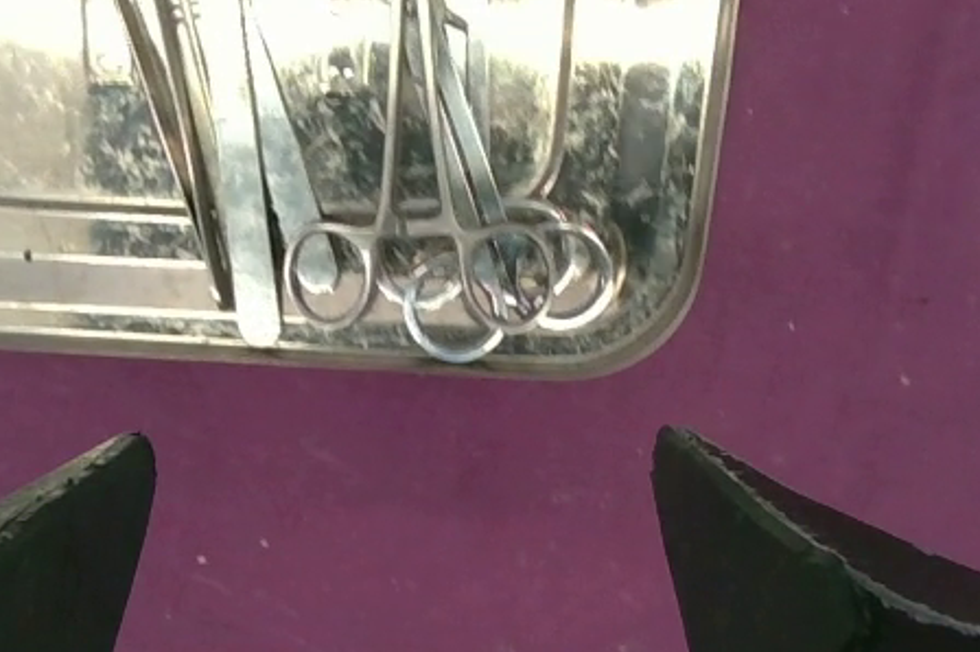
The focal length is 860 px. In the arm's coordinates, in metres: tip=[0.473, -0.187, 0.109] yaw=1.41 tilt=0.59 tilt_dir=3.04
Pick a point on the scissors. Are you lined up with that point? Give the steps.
Scissors: pixel (477, 243)
Where the gripper would land: (428, 315)
Error right in the picture: about 0.012 m
Error up in the picture: about 0.020 m
Picture right, in the arm's axes = (cos(yaw), sin(yaw)) = (cos(1.41), sin(1.41)) = (0.160, 0.987)
Picture up, in the arm's axes = (-sin(yaw), cos(yaw)) = (-0.987, 0.160)
Move = error right * picture right + error up * picture up = 0.012 * (0.160, 0.987) + 0.020 * (-0.987, 0.160) = (-0.018, 0.015) m
New position = tip + move = (0.473, -0.187) + (-0.018, 0.015) = (0.455, -0.172) m
Length of the move = sqrt((-0.018)^2 + 0.015^2) = 0.023 m
Lined up (within 0.02 m)? 0.023 >= 0.02, so no
